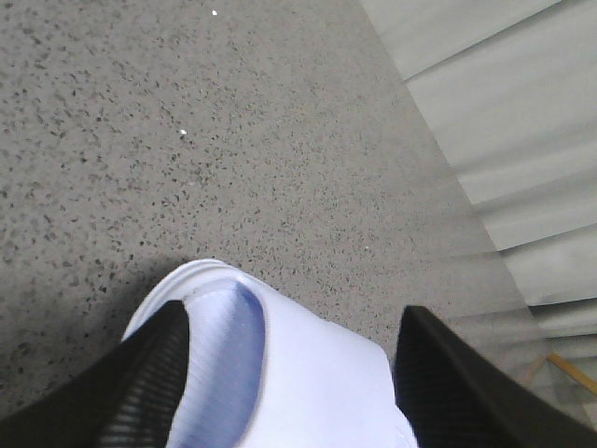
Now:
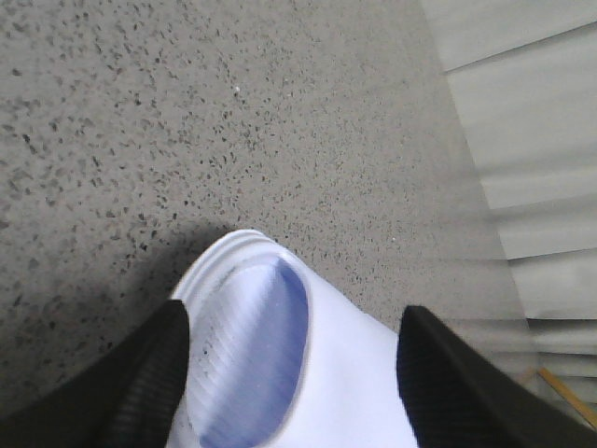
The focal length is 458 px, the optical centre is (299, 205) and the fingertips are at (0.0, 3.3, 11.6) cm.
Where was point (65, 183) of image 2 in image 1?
[20, 242]
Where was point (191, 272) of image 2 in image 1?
[143, 306]
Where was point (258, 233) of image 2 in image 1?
[215, 261]
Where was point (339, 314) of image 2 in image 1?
[299, 324]
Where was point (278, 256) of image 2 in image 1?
[234, 279]
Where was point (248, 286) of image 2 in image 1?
[208, 310]
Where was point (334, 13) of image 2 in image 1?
[276, 46]
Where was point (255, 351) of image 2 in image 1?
[223, 371]
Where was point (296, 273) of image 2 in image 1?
[253, 293]
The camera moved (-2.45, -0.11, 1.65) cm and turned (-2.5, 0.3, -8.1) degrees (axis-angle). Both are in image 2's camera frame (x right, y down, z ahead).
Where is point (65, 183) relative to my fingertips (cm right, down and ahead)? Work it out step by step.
Match in image 1: (20, 242)
Lens distortion: small
With the camera's turn undone = (20, 242) rotated by (2.5, -0.3, 8.1) degrees = (16, 182)
Parallax in x = 16 − 65 = -49 px
Pixels from centre = 16 − 299 = -283 px
Depth = (focal length × move right − pixels from centre × move ahead) ÷ parallax = (458 × (-2.45) − (-283) × 1.65) ÷ (-49) = (-1122.1 − (-466.95)) ÷ (-49) = -655.15 ÷ (-49) = 13.4 cm
Right of the camera = (x − centre x) × depth ÷ focal length = (65 − 299) × 13.4 ÷ 458 = -6.8 cm
Down from the camera = (y − centre y) × depth ÷ focal length = (183 − 205) × 13.4 ÷ 458 = -0.6 cm
From the fingertips = (right, down, depth) − fingertips = (-6.8, -0.6, 13.4) − (0.0, 3.3, 11.6) = (-6.8, -3.9, 1.8) cm
Is that point where the fingertips would close? no
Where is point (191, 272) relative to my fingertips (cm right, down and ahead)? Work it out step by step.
Match in image 1: (143, 306)
Lens distortion: small
With the camera's turn undone = (143, 306) rotated by (2.5, -0.3, 8.1) degrees = (130, 263)
Parallax in x = 130 − 191 = -61 px
Pixels from centre = 130 − 299 = -169 px
Depth = (focal length × move right − pixels from centre × move ahead) ÷ parallax = (458 × (-2.45) − (-169) × 1.65) ÷ (-61) = (-1122.1 − (-278.85)) ÷ (-61) = -843.25 ÷ (-61) = 13.8 cm
Right of the camera = (x − centre x) × depth ÷ focal length = (191 − 299) × 13.8 ÷ 458 = -3.3 cm
Down from the camera = (y − centre y) × depth ÷ focal length = (272 − 205) × 13.8 ÷ 458 = 2.0 cm
From the fingertips = (right, down, depth) − fingertips = (-3.3, 2.0, 13.8) − (0.0, 3.3, 11.6) = (-3.3, -1.3, 2.2) cm
Is that point where the fingertips would close? no
